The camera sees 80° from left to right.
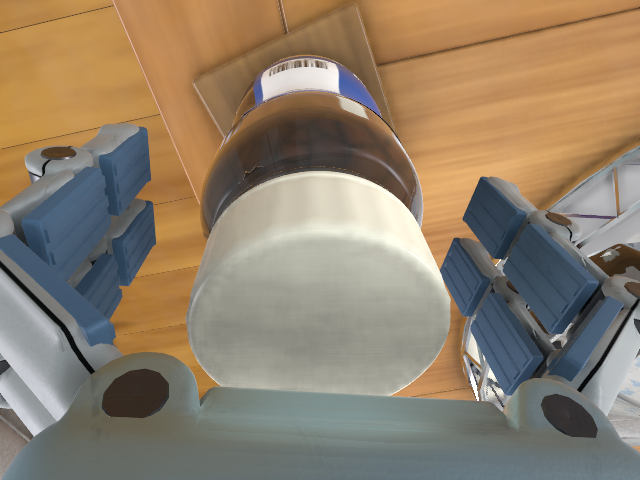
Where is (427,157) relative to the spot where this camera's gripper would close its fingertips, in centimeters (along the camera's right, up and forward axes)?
(7.4, 4.3, 10.4)

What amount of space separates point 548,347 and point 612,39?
20.5cm

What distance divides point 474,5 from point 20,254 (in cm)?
23.2

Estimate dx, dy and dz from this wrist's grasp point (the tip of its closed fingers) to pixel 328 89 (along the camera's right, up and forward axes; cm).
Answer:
(0.6, 5.1, 0.9)

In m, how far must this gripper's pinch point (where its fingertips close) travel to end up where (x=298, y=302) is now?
0.07

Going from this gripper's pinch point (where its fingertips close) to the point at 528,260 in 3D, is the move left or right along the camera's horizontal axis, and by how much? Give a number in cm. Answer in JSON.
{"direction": "right", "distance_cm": 6.5}

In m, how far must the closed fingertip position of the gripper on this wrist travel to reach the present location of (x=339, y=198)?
0.06

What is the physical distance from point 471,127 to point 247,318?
0.21 meters

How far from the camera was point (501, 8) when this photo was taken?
20.6 cm

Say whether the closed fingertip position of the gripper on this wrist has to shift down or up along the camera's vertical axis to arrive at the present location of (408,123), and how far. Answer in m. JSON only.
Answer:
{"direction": "up", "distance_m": 0.061}

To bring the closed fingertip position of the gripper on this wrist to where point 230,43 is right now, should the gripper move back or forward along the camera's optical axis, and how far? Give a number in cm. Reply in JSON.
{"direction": "forward", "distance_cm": 6.1}

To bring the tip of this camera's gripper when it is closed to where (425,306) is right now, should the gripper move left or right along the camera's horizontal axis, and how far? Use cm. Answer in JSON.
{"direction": "right", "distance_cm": 2.7}

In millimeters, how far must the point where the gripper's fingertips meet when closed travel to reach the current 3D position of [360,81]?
88

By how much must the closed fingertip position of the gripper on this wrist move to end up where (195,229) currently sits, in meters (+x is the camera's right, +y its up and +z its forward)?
(-0.270, 0.011, 0.685)

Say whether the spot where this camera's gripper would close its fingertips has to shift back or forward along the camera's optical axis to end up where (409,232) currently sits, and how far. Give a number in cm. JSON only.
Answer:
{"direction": "back", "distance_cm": 6.2}

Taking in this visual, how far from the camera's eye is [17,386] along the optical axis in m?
0.08

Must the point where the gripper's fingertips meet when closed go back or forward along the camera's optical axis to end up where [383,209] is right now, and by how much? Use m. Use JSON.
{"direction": "back", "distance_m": 0.062}

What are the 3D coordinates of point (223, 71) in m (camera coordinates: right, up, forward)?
(-0.053, 0.093, 0.211)

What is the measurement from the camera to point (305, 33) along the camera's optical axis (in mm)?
202

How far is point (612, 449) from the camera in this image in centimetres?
5.2
